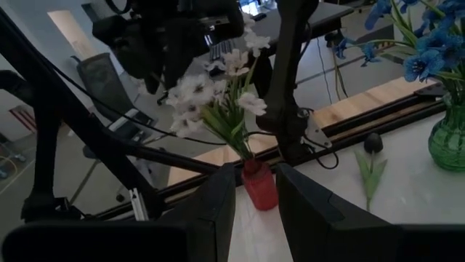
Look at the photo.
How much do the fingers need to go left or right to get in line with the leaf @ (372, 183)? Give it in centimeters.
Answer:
Right: 25 centimeters.
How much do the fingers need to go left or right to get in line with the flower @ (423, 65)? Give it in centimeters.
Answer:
Right: 19 centimeters.
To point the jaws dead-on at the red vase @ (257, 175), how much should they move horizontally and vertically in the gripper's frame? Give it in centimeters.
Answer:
Right: 3 centimeters / down: 17 centimeters.
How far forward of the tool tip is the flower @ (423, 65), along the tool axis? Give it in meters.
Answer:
0.16 meters.
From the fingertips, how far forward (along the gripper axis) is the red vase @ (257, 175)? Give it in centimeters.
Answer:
29 centimeters.
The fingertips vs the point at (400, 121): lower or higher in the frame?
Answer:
Lower.
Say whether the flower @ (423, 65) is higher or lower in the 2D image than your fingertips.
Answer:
Higher.
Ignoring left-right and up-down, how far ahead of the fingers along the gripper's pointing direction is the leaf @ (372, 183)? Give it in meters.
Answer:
0.28 meters.
